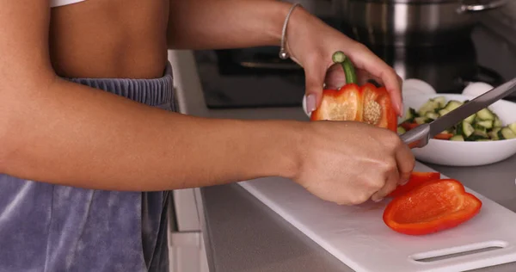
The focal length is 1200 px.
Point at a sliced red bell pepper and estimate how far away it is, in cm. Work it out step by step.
Pixel: (432, 208)
Opposite edges: (383, 219), (477, 198)
Apparent size = √((477 − 383)² + (219 − 198)²) = 96 px
Real size ≈ 8.5 cm
Distance = focal length × real size ÷ apparent size = 1200 × 8.5 ÷ 96 = 106.2 cm
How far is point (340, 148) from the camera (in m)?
0.98
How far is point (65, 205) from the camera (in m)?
1.01
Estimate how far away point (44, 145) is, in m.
0.91
